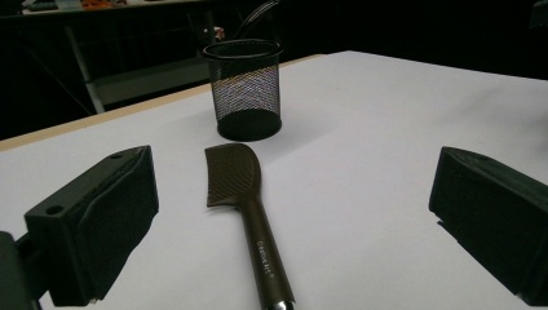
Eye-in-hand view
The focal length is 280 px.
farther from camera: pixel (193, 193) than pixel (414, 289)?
Yes.

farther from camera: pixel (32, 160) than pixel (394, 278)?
Yes.

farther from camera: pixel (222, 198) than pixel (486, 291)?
Yes.

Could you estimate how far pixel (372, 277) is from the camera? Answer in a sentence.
Its depth is about 7.0 inches.

